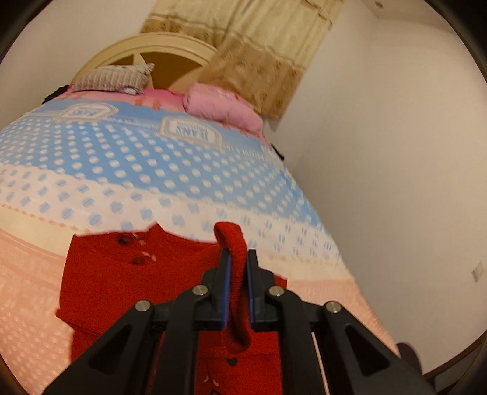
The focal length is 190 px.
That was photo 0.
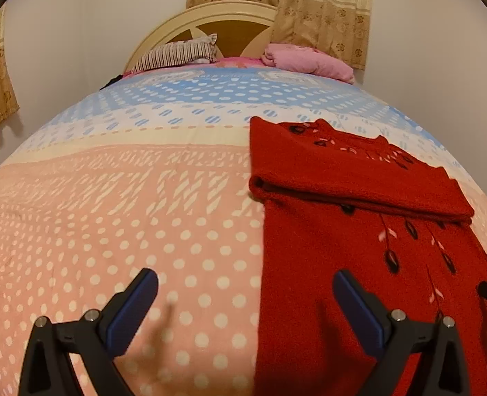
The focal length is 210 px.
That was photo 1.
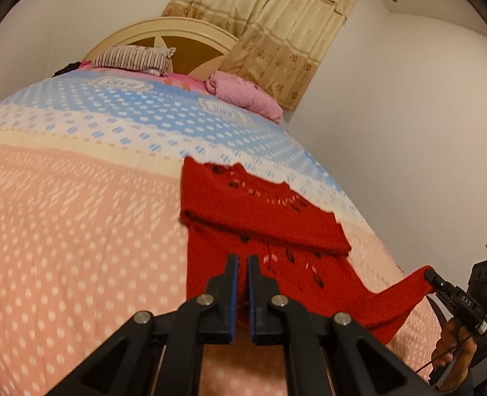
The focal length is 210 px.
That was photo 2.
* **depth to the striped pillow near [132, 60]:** 1.054 m
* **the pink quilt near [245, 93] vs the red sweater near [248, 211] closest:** The red sweater
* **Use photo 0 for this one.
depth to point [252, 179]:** 0.674 m
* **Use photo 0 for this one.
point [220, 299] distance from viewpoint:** 0.071 m
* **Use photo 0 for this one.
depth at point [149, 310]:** 0.060 m
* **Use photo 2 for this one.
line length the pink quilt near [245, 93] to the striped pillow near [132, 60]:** 0.879 m
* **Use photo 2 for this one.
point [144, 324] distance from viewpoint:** 0.058 m
